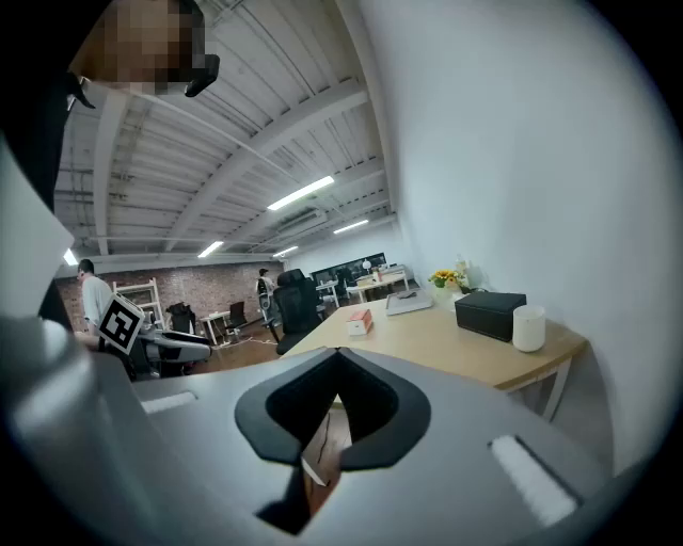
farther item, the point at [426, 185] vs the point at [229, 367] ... point at [229, 367]
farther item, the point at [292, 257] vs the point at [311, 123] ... point at [292, 257]
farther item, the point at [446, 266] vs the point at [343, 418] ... point at [446, 266]
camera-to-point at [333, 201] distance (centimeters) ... 408
